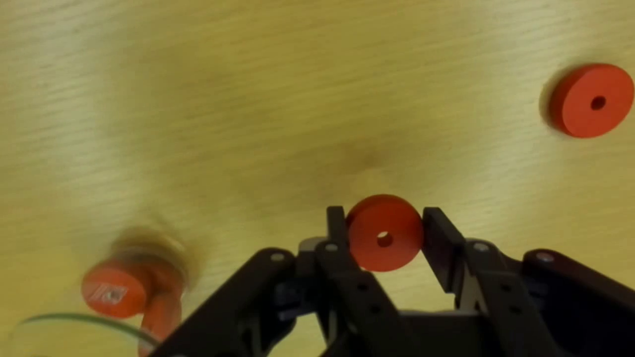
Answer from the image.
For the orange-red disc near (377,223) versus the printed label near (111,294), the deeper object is the printed label.
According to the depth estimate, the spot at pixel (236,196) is 20.5 cm from the camera.
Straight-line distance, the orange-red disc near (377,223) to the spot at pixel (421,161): 6.2 cm.
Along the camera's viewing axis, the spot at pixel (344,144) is 19.5 cm out.
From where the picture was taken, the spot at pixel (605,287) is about 10.3 cm away.
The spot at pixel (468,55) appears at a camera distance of 17.9 cm.
